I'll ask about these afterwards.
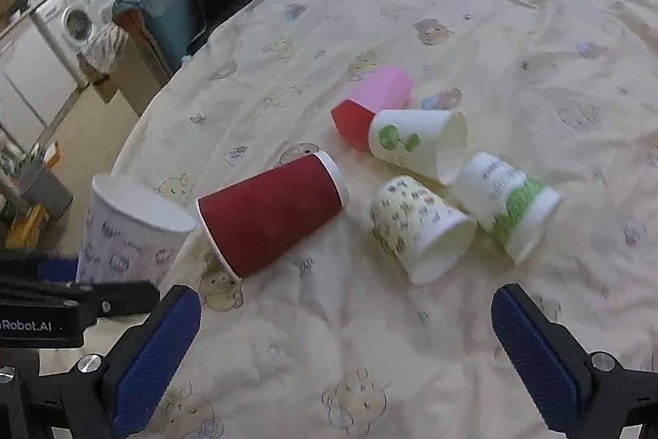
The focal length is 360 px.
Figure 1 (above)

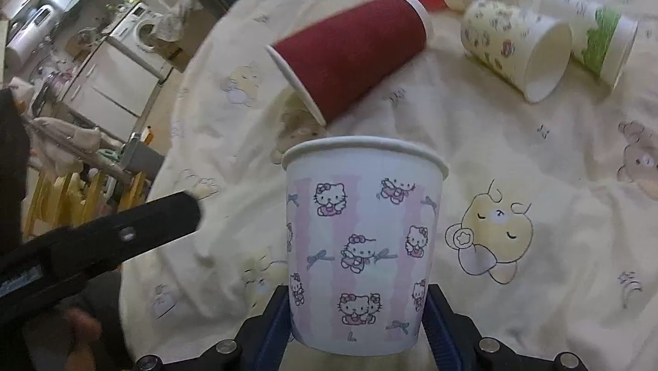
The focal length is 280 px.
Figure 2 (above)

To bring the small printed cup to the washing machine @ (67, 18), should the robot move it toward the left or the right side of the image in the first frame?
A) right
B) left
B)

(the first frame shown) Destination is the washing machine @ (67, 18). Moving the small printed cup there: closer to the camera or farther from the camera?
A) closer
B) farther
B)

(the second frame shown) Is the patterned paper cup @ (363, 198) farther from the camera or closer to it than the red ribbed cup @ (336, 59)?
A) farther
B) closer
B)

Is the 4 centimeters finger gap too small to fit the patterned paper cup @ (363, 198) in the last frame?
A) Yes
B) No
A)

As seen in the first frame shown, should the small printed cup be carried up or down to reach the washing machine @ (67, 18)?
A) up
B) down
A)

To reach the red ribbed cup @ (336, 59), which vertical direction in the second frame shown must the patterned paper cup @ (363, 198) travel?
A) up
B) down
A)

